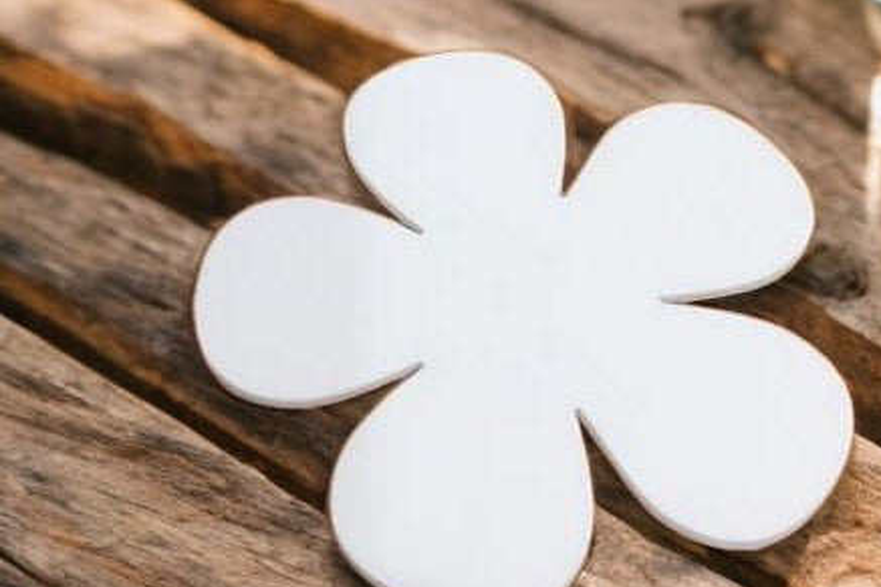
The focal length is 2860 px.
What's the camera depth reading for the white flower-shaped coaster seen at (533, 331)? Answer in cm. Just the number.
42.0
